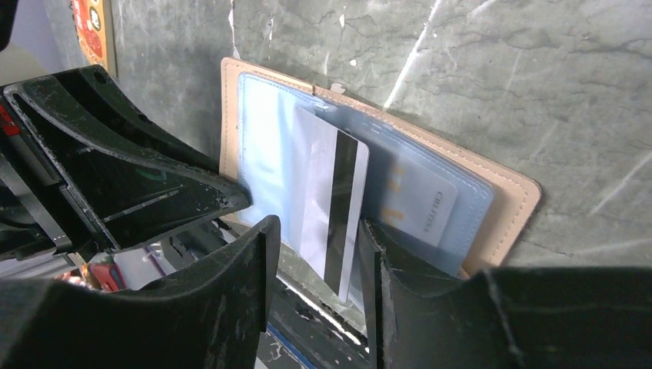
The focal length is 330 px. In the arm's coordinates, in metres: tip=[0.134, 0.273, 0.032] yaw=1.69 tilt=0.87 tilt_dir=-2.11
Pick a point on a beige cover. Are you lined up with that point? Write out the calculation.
Beige cover: at (517, 191)
Where the gripper would land, going straight down: (330, 219)
Error right in the picture: about 0.069 m
Error up in the picture: about 0.028 m
Picture right, in the arm's axes = (cos(yaw), sin(yaw)) = (cos(1.69), sin(1.69)) = (-0.119, 0.993)
Picture up, in the arm's axes = (-sin(yaw), cos(yaw)) = (-0.993, -0.119)
Move = error right * picture right + error up * picture up = 0.069 * (-0.119, 0.993) + 0.028 * (-0.993, -0.119) = (-0.036, 0.065) m
New position = tip + move = (0.134, 0.273) + (-0.036, 0.065) = (0.098, 0.338) m
Length of the move = sqrt((-0.036)^2 + 0.065^2) = 0.074 m
Lined up (within 0.02 m)? 0.074 >= 0.02, so no
